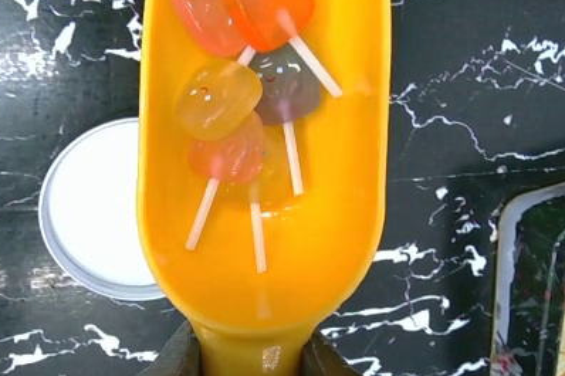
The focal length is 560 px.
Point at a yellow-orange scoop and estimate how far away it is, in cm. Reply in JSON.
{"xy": [253, 321], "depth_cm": 11.9}
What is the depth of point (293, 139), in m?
0.14
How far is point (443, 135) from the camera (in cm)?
27.8
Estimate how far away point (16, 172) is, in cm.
23.4
